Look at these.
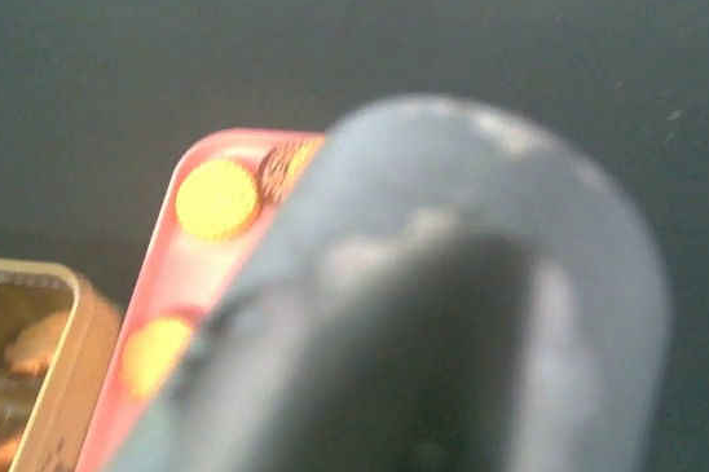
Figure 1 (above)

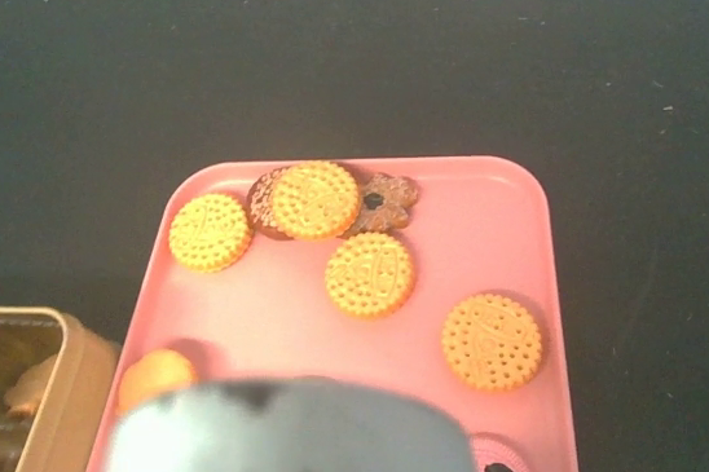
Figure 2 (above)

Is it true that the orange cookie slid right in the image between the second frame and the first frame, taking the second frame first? no
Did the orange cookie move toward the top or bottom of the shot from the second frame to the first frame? top
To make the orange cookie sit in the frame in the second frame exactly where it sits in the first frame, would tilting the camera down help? yes
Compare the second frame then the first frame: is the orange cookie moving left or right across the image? left
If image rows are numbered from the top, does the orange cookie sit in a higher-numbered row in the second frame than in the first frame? yes
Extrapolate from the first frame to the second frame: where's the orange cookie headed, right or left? right
